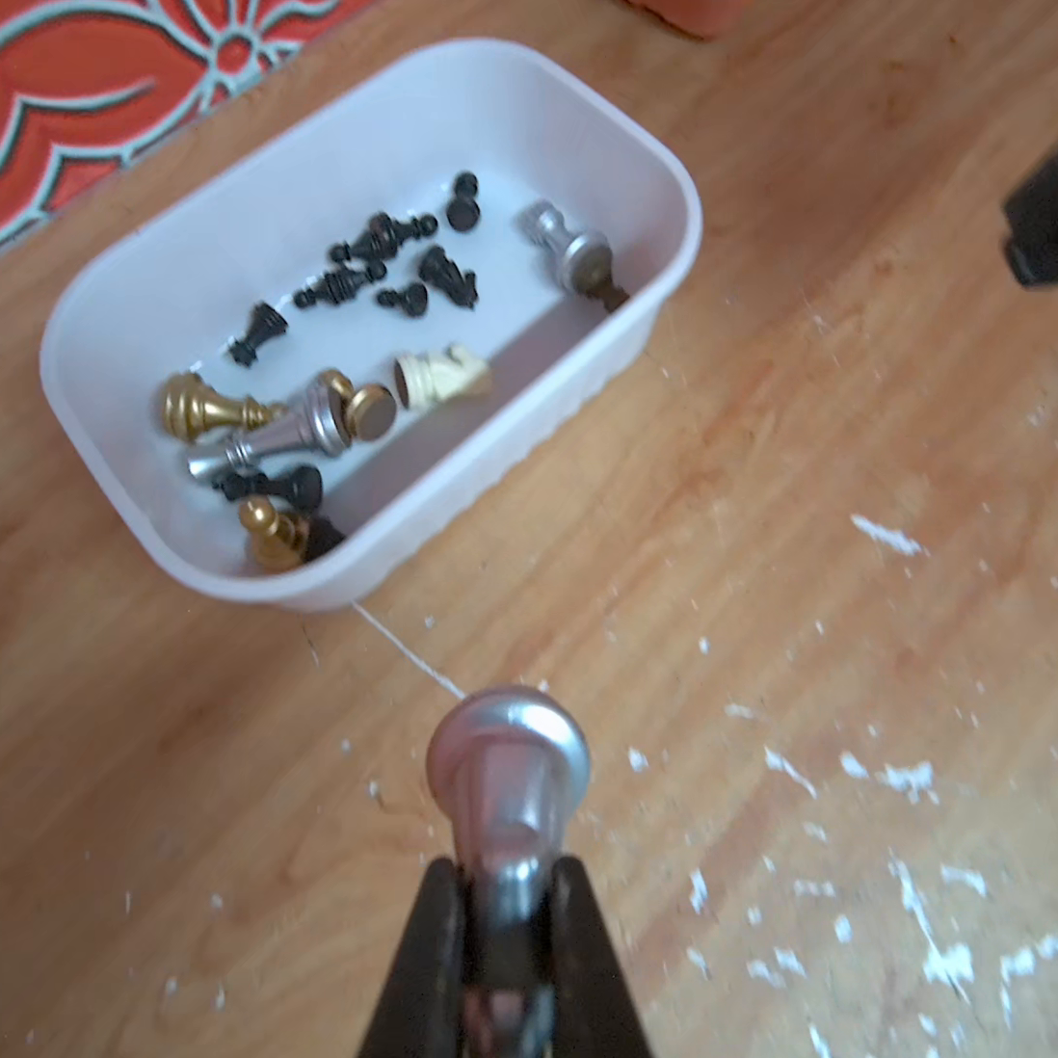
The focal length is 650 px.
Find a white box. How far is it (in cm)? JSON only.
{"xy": [479, 107], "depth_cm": 31.3}
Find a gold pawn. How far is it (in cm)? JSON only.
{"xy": [197, 409], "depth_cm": 28.0}
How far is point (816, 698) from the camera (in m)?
0.251
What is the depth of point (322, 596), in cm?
23.9
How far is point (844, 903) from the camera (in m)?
0.226
